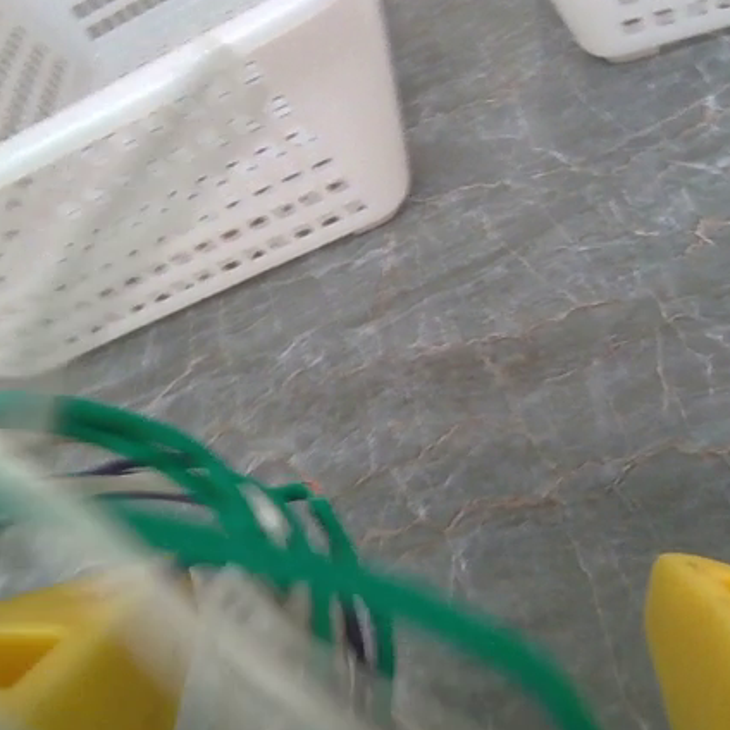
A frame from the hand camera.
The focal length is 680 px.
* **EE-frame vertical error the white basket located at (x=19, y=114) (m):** up: 0.02
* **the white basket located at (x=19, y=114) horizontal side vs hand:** left
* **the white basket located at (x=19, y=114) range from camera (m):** 0.38
